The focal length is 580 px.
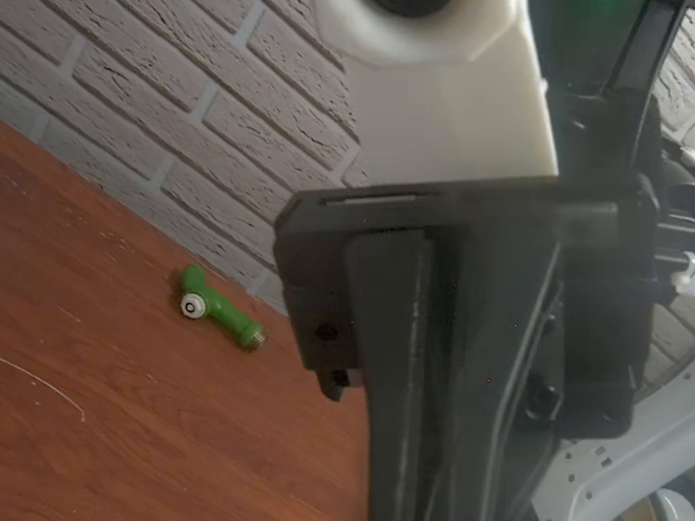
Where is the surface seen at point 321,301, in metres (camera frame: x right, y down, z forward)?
(-0.005, 0.009, 0.141)

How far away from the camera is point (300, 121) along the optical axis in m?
0.647

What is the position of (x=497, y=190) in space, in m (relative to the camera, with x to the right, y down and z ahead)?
(0.037, -0.016, 0.139)

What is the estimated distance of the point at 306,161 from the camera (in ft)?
2.178

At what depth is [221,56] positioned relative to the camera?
0.633 m

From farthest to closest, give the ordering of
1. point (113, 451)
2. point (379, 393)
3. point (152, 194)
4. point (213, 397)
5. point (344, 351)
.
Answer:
point (152, 194), point (213, 397), point (113, 451), point (344, 351), point (379, 393)

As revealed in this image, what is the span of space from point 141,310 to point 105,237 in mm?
85

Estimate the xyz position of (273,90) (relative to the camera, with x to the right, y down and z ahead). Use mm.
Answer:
(-67, -158, 638)

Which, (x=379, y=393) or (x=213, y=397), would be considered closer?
(x=379, y=393)

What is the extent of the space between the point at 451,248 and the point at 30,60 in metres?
0.647

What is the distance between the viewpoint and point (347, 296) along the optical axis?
141 mm

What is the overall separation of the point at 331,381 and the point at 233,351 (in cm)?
45.7

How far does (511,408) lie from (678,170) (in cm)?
20.0

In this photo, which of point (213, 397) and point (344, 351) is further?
point (213, 397)

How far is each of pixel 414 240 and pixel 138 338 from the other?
45.2cm

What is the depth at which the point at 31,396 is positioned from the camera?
44.8cm

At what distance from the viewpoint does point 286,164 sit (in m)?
0.669

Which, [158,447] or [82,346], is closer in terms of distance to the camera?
[158,447]

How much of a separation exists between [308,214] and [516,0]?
0.065 m

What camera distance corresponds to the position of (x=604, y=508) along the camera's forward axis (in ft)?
1.318

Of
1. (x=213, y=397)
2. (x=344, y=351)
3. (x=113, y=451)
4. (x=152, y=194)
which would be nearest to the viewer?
(x=344, y=351)

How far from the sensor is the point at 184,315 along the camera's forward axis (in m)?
0.590

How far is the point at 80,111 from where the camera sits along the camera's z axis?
2.234 ft
